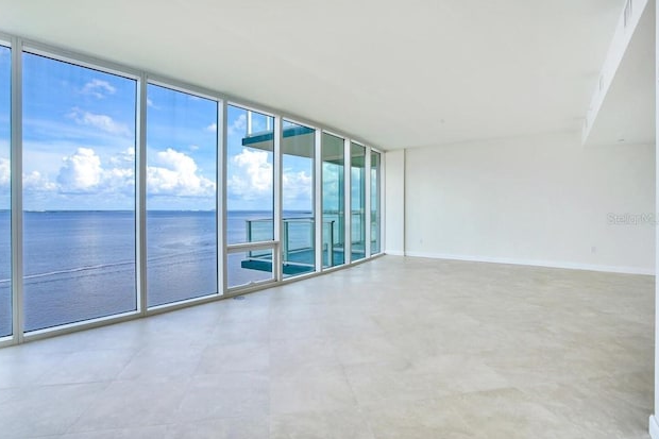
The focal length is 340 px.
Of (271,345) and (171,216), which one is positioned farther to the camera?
(171,216)

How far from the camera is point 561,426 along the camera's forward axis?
205 centimetres

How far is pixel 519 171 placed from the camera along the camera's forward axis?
7.73 metres

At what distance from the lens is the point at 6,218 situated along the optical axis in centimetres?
319

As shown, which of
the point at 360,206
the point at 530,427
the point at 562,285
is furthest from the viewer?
the point at 360,206

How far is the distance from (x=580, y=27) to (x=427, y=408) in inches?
135

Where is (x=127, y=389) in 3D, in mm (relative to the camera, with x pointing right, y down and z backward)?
(-1456, 1221, -2443)

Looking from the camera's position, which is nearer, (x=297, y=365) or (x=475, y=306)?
(x=297, y=365)

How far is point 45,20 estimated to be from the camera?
2.91 meters

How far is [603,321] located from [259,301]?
13.8ft

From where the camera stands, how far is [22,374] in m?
2.65

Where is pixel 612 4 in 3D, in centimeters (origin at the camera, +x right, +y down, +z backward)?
(222, -168, -269)

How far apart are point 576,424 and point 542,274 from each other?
17.2ft

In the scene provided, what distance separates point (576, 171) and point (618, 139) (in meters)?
0.94

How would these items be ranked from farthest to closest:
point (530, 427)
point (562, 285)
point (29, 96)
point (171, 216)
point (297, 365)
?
point (562, 285)
point (171, 216)
point (29, 96)
point (297, 365)
point (530, 427)

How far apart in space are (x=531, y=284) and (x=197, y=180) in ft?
18.5

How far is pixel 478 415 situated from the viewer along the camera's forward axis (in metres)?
2.16

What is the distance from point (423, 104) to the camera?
5333 mm

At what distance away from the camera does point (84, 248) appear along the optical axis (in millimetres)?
3909

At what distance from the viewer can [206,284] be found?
16.5 feet

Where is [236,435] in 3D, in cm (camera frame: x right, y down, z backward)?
(-54, 124, -196)

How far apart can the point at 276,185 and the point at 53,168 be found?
2949 millimetres

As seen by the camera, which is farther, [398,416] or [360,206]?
[360,206]
